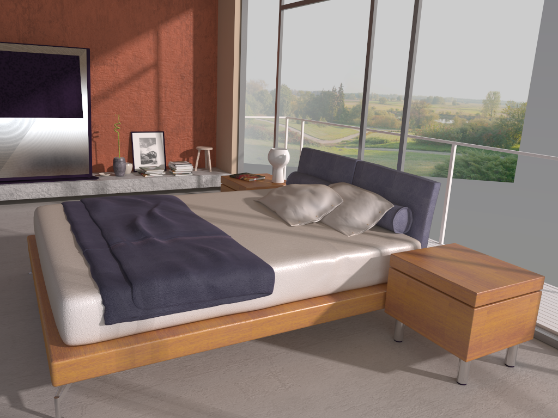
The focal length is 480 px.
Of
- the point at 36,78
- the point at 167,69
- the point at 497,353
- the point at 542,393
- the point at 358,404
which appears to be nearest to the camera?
the point at 358,404

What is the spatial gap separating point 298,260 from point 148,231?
96cm

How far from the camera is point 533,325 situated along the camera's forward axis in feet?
8.94

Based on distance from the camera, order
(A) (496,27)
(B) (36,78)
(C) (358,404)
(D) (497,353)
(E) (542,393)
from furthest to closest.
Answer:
(A) (496,27) → (B) (36,78) → (D) (497,353) → (E) (542,393) → (C) (358,404)

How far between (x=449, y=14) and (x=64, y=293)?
2256 cm

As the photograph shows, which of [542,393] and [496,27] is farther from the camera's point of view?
[496,27]

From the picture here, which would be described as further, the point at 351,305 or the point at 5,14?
the point at 5,14

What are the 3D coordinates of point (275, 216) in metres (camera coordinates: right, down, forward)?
(-0.03, 0.06, 3.60)

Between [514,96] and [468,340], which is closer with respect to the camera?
[468,340]

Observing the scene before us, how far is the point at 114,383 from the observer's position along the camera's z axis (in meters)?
2.48

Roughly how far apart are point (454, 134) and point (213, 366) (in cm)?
2179

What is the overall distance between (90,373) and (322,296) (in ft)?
4.36

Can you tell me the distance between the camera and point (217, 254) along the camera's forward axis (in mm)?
2631

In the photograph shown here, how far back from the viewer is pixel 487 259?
2898 millimetres

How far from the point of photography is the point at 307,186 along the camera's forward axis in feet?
12.2

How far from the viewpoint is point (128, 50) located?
20.9 ft

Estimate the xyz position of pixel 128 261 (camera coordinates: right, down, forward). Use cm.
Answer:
(-78, 27, 251)

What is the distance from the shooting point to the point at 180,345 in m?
2.39

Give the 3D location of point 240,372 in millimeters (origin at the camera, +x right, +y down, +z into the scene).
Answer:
(-208, 888, 2621)

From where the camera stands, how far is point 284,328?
2690mm

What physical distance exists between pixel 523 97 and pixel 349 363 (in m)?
22.2

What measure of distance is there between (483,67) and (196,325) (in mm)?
22243

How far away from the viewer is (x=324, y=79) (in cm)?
2273
